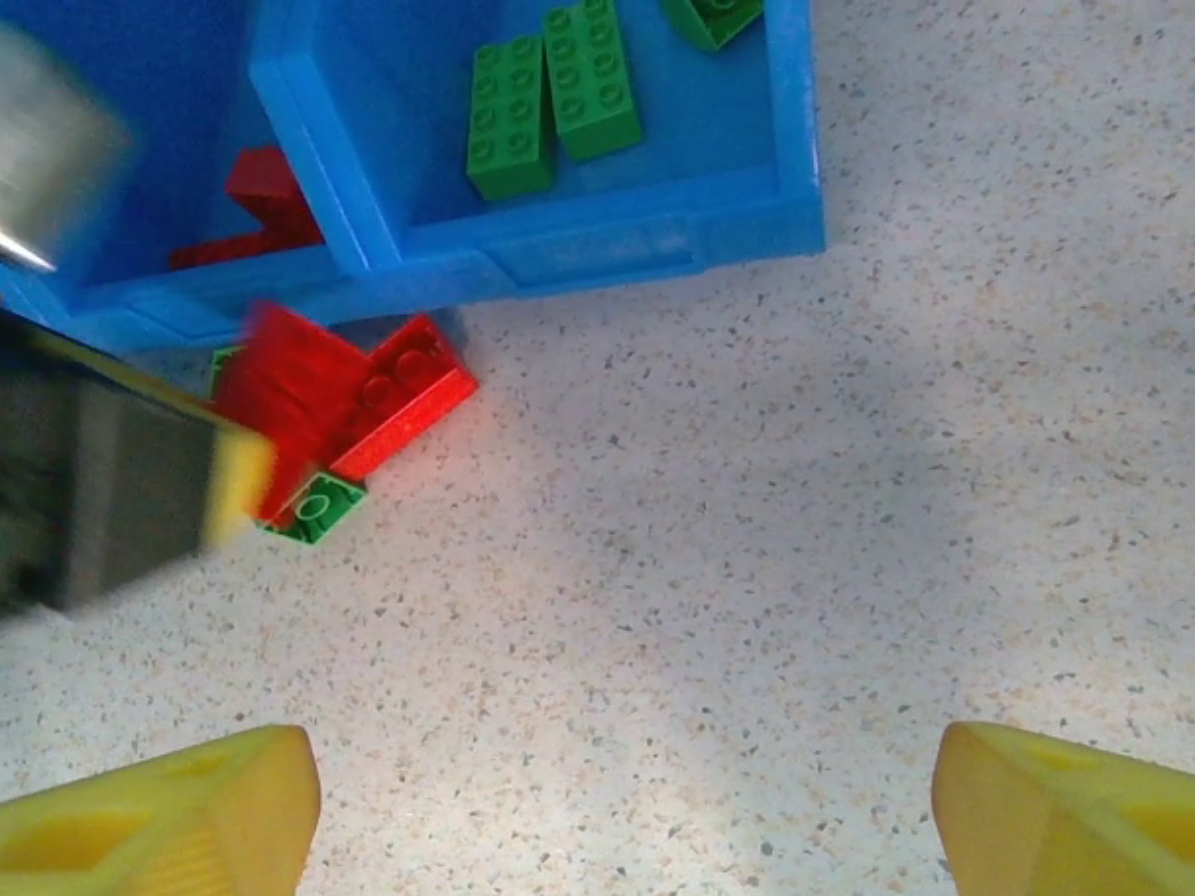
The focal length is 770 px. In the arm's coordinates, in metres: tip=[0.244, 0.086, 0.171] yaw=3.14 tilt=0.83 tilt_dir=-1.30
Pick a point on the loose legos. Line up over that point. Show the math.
Loose legos: at (384, 392)
Spot straight below the gripper: (769, 749)
Error right in the image: about -0.132 m
Error up in the image: about 0.130 m
Image right, in the arm's axes = (cos(yaw), sin(yaw)) = (cos(3.14), sin(3.14)) = (-1.000, 0.002)
Image up, in the arm's axes = (-sin(yaw), cos(yaw)) = (-0.002, -1.000)
Move = error right * image right + error up * image up = -0.132 * (-1.000, 0.002) + 0.130 * (-0.002, -1.000) = (0.132, -0.130) m
Goal = tip + move = (0.244, 0.086) + (0.132, -0.130) = (0.376, -0.044) m
Length of the move = sqrt(0.132^2 + (-0.130)^2) = 0.185 m
Lined up before the move (within 0.02 m)? 0.185 >= 0.02, so no
